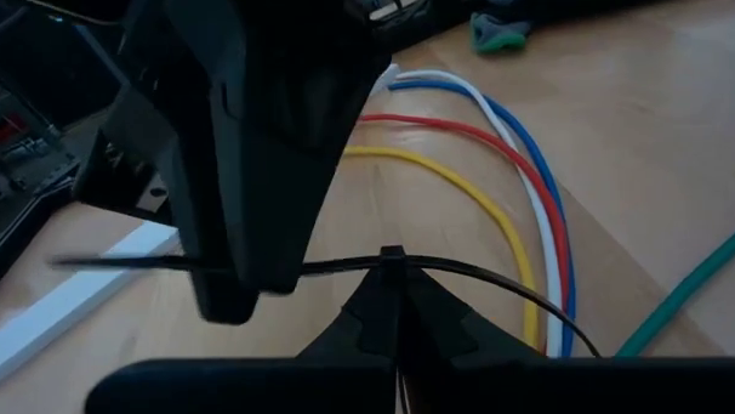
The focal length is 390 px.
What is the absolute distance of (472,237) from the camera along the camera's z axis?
0.642 feet

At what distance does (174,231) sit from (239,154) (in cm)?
24.8

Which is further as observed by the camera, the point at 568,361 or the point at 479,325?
the point at 479,325

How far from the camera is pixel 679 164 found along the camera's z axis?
18.1 cm

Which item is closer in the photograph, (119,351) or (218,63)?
(218,63)

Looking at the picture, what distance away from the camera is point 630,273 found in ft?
0.502

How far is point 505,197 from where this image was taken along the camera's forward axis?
207mm

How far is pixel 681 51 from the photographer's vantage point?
0.239 m

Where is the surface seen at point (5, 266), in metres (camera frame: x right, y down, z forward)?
(-0.358, 0.059, 0.382)

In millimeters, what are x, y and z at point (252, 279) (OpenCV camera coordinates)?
(-27, 17, 91)

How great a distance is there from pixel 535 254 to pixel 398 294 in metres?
0.116

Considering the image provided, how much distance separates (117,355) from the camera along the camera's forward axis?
0.231 meters

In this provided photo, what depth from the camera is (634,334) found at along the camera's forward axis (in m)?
0.135

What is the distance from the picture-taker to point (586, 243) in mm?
169

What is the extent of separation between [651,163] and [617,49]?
0.122 metres

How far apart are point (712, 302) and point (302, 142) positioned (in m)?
0.149

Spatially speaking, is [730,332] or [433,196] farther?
[433,196]
